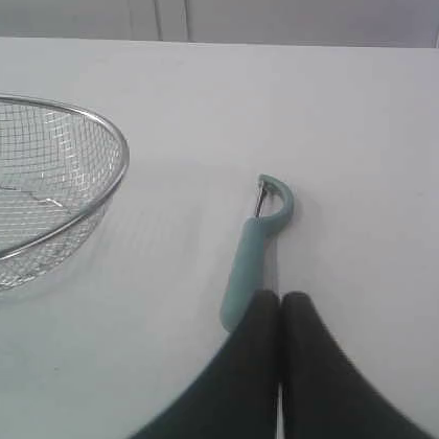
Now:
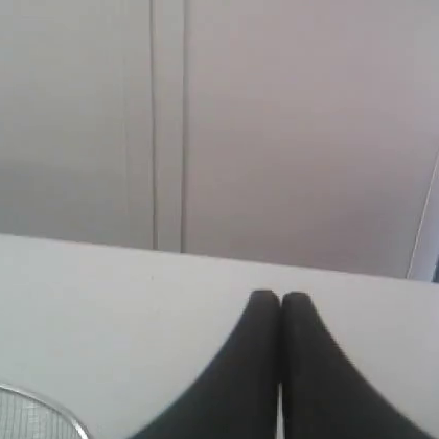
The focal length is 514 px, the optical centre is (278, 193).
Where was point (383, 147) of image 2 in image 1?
out of view
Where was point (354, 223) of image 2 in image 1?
[371, 25]
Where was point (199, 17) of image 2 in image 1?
out of view
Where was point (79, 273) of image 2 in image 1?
[88, 55]
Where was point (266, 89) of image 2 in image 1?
out of view
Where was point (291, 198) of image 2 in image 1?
[301, 2]
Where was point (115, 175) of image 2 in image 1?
out of view
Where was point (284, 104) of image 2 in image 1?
out of view
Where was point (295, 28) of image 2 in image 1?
out of view
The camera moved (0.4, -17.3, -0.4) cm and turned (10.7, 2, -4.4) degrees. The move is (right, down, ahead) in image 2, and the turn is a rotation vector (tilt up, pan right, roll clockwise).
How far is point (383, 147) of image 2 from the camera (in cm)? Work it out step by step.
In image 1: out of view, so can't triangulate
Depth ~ 95.1 cm
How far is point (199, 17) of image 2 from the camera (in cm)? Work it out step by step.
In image 1: out of view, so can't triangulate
Depth ~ 88.9 cm
